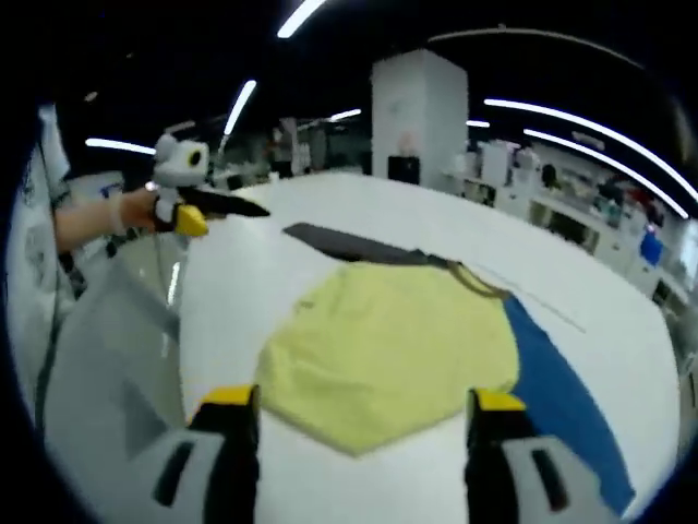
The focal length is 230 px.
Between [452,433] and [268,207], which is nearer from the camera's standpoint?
[452,433]

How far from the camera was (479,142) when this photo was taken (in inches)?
150.22

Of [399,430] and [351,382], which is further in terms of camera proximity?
[351,382]

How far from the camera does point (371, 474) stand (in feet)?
0.48

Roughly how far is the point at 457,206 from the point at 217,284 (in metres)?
0.92

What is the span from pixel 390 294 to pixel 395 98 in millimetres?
3085

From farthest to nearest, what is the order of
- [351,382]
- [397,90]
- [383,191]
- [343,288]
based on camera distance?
1. [397,90]
2. [383,191]
3. [343,288]
4. [351,382]

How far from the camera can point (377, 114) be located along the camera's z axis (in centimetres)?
257.0

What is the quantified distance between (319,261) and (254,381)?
285 mm

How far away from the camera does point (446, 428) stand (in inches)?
7.12

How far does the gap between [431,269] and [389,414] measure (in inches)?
11.77

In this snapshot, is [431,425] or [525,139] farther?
[525,139]

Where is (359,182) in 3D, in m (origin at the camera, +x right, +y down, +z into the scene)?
(0.001, -0.592, 1.290)

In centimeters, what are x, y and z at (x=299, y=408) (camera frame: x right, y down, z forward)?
(-5.7, 12.2, 19.0)

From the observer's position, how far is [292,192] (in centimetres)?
107.6

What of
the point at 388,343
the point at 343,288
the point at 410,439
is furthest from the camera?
the point at 343,288

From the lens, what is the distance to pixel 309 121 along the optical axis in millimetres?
4612

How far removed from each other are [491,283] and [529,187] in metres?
2.17

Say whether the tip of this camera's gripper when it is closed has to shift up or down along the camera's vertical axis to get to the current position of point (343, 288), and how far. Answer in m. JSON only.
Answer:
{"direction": "up", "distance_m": 0.043}

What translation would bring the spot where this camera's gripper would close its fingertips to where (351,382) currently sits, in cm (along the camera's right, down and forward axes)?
(-1.9, 4.9, 9.1)

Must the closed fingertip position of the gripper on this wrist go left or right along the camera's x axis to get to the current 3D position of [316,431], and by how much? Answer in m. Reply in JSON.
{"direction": "left", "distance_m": 0.051}

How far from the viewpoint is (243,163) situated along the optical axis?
14.823ft

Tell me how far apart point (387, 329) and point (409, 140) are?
2.85 metres

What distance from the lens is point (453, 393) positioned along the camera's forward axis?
8.04 inches

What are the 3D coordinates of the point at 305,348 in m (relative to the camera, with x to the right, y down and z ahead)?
(-0.058, 0.074, 0.238)

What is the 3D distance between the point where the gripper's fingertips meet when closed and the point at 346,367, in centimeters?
11.6

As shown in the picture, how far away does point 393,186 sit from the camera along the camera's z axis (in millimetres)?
1220
